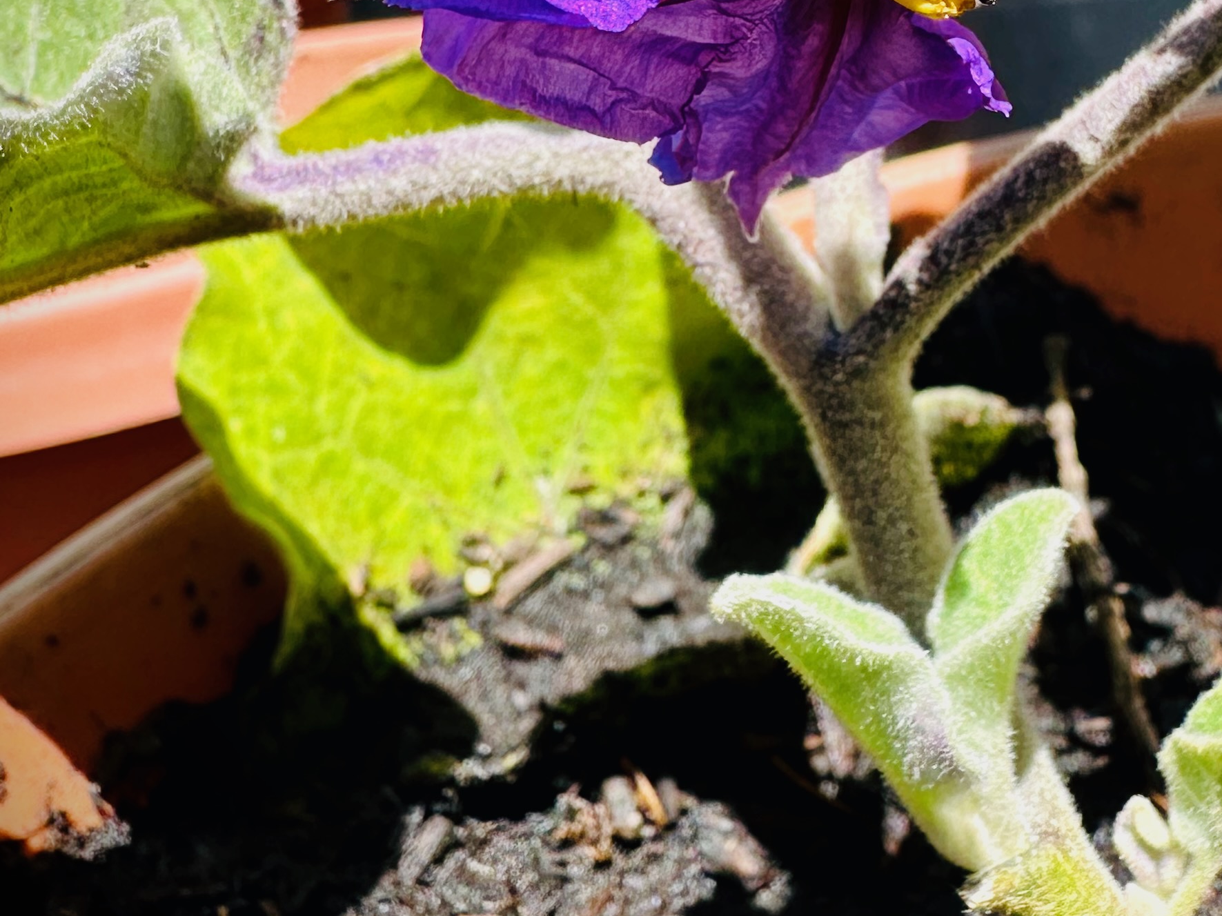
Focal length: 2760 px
(1) Tell me how far it is between the purple petal at pixel column 736, row 72 and the fuzzy plant stem at pixel column 1057, row 171.
Solution: 0.026 metres
(2) What depth would a depth sensor at the camera report for the purple petal at pixel column 736, row 72?
Solution: 0.143 metres
(3) Give the depth of the fuzzy plant stem at pixel column 1057, row 171 relative to the camera.
Solution: 0.162 metres
